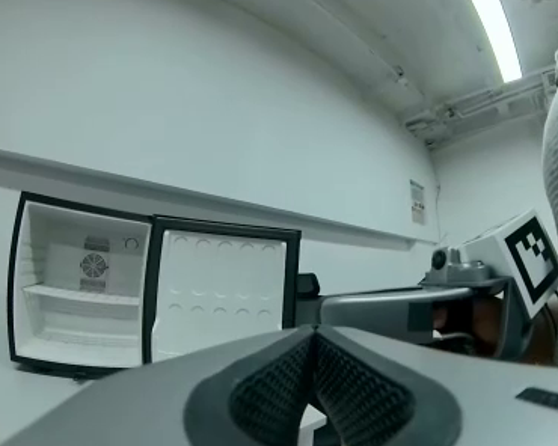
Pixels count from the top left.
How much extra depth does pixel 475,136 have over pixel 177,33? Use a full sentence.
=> The depth of pixel 475,136 exceeds that of pixel 177,33 by 1.30m.
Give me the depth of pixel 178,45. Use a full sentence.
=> Pixel 178,45 appears at a camera distance of 1.23m.
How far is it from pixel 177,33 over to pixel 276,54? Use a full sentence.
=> Between pixel 177,33 and pixel 276,54, the distance is 0.81m.
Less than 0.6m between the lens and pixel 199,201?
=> no
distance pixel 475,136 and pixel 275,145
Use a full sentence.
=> As the crow flies, pixel 475,136 to pixel 275,145 is 3.20m.
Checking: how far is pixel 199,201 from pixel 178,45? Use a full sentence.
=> distance from pixel 199,201 to pixel 178,45 is roughly 1.06m
